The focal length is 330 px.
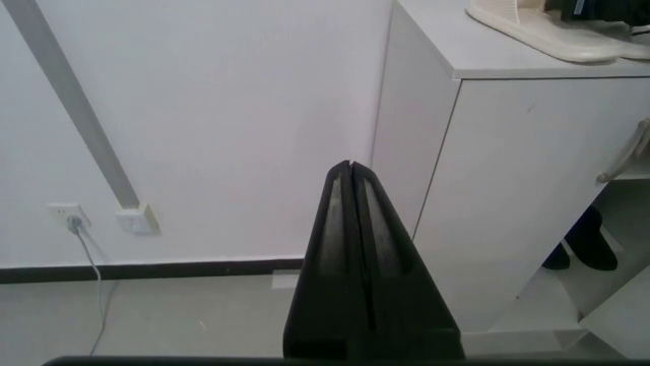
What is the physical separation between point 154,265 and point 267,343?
43.9 centimetres

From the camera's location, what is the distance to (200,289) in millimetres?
1087

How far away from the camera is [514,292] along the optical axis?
714 millimetres

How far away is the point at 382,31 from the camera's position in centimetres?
61.8

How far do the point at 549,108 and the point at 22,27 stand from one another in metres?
0.833

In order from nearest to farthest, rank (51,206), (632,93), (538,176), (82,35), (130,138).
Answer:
(632,93), (538,176), (82,35), (130,138), (51,206)

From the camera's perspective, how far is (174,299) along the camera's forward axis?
106.3 centimetres

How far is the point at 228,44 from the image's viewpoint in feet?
2.040

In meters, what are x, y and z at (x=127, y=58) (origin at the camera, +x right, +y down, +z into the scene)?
(-0.375, -0.246, 0.630)

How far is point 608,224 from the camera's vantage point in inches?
31.01

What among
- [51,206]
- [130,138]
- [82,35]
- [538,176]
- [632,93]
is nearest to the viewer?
[632,93]

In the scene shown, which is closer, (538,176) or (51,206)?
(538,176)

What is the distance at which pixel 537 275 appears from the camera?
3.147ft

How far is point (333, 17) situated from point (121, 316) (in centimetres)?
105.5

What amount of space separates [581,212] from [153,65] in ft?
2.658

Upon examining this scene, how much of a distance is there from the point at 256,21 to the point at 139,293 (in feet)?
3.080

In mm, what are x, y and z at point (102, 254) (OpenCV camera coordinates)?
(-688, 212, 1021)

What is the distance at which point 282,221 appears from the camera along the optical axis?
3.154 ft

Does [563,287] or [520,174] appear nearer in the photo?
[520,174]

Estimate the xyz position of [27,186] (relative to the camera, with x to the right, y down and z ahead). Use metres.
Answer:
(-0.746, 0.000, 0.829)

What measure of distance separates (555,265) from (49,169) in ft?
3.932

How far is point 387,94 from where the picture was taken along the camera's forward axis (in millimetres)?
639

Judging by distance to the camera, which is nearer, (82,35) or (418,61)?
(418,61)
